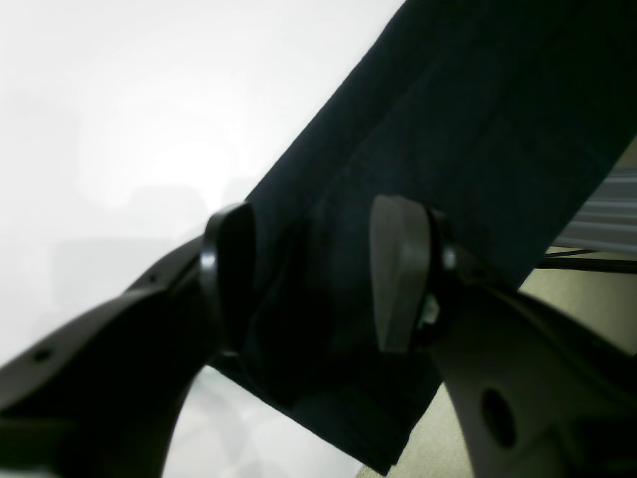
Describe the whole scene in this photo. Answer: A piece of dark fabric lies across a white surface and hangs over its edge. Two black gripper fingers reach in from the bottom of the view, over the fabric. At the right, past the edge, there is a beige speckled floor and a grey ribbed object.
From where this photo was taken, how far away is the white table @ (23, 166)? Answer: 152 mm
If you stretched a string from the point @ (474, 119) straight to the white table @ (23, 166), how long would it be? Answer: 227 mm
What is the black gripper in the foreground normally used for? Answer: It is used for grasping and holding things.
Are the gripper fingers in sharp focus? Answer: No, the gripper fingers look blurry.
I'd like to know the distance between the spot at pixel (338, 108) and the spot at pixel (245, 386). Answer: 154 mm
